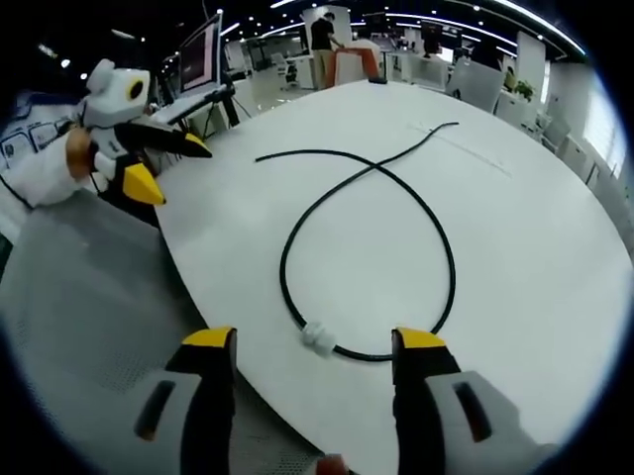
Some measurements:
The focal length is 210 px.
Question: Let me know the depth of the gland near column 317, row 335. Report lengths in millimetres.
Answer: I'd say 176 mm.

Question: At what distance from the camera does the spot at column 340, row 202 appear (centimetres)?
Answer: Looks like 29.0 cm.

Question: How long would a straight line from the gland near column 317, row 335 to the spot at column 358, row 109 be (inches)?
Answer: ~23.6 in

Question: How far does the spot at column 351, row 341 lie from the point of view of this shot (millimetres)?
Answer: Approximately 177 mm.

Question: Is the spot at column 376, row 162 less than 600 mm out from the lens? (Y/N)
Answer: Y.

